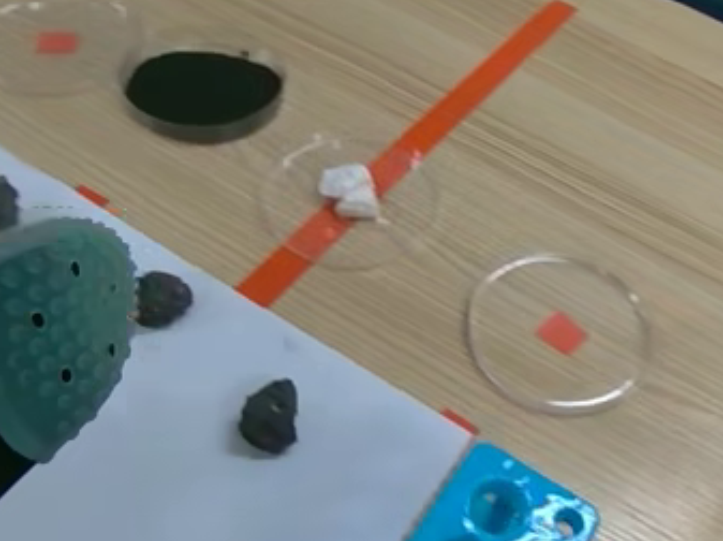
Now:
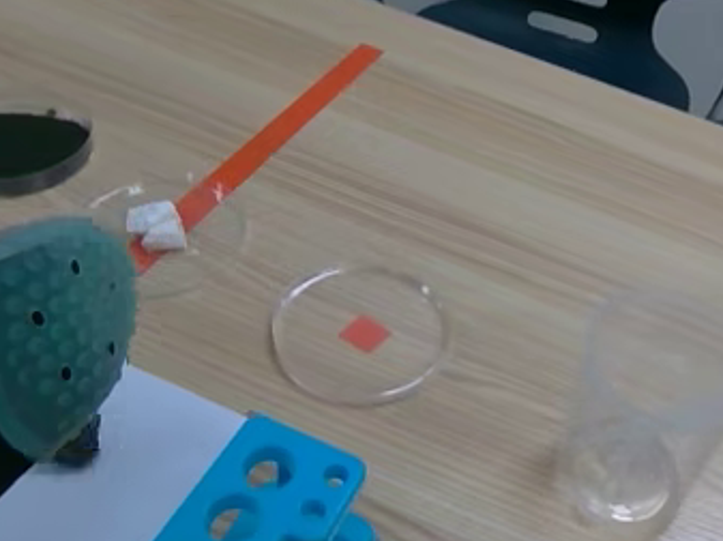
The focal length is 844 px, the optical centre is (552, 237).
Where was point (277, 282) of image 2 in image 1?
[472, 264]
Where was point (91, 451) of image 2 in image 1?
[289, 439]
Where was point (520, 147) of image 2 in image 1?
[722, 131]
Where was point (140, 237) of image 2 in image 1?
[334, 202]
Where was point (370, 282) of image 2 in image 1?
[567, 274]
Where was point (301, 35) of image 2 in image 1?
out of view
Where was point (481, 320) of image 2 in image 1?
[684, 329]
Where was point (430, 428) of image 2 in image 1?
[631, 448]
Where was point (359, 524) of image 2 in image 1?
out of view
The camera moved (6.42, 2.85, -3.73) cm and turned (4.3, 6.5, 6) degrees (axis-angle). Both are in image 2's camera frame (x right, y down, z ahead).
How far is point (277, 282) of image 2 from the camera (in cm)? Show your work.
Match in image 1: (472, 264)
Lens distortion: small
Corrected for the turn = (472, 264) rotated by (-4.3, -6.5, -6) degrees = (380, 342)
Shift in x = 380 − 277 = 103 px
Pixels from centre = 380 − 552 = -172 px
Depth = (focal length × move right − pixels from centre × move ahead) ÷ shift = (844 × 6.42 − (-172) × (-3.73)) ÷ 103 = (5418.48 − 641.56) ÷ 103 = 4776.92 ÷ 103 = 46.4 cm
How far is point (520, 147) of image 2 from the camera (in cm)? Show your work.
Match in image 1: (722, 131)
Lens distortion: small
Corrected for the turn = (722, 131) rotated by (-4.3, -6.5, -6) degrees = (615, 184)
Shift in x = 615 − 520 = 95 px
Pixels from centre = 615 − 552 = 63 px
Depth = (focal length × move right − pixels from centre × move ahead) ÷ shift = (844 × 6.42 − 63 × (-3.73)) ÷ 95 = (5418.48 − (-234.99)) ÷ 95 = 5653.47 ÷ 95 = 59.5 cm
